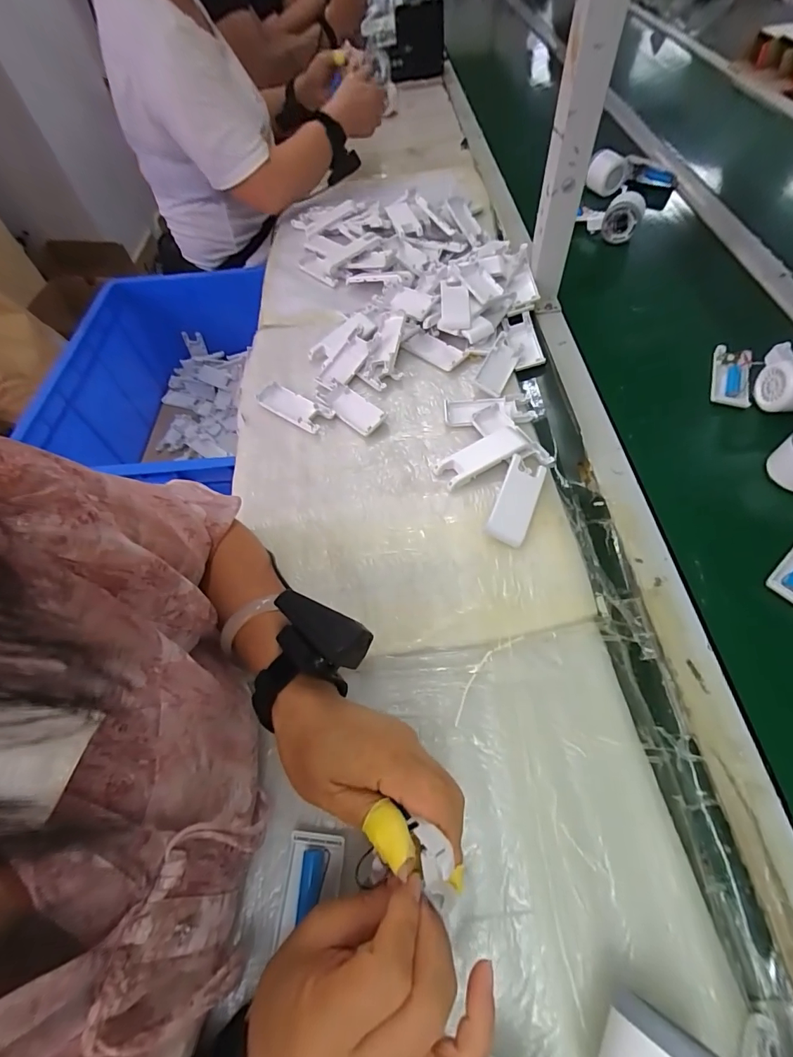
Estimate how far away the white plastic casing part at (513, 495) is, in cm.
43.7
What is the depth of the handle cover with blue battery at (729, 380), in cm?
54.1
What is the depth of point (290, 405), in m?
0.537
